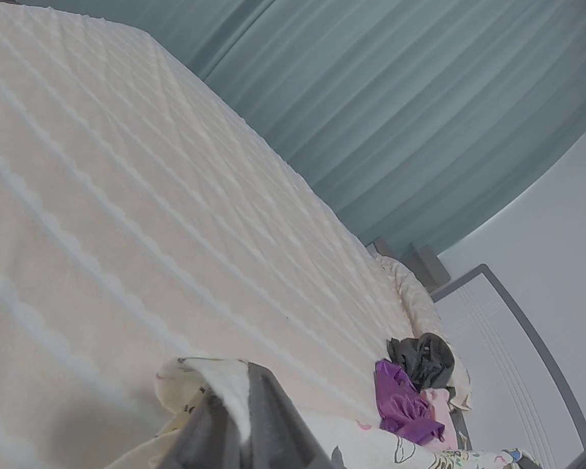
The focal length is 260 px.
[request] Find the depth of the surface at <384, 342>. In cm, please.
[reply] 70 centimeters
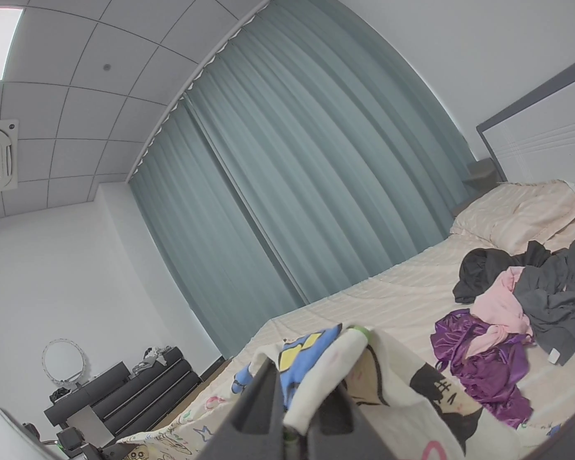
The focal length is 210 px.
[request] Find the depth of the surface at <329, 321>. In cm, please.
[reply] 106 centimeters
